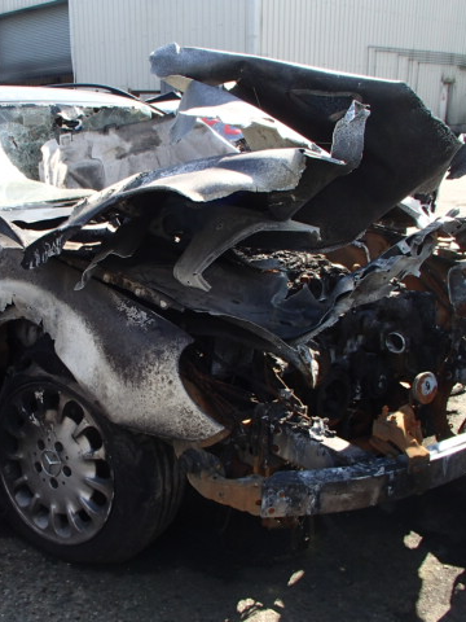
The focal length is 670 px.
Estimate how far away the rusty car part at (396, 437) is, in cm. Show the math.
Opposite edges: (371, 438), (423, 438)
Actual size ~ 12.8 cm
Size in pixels = 423 - 371 = 52 px
Depth = focal length * actual size / size in pixels = 670 * 12.8 / 52 = 164.9 cm
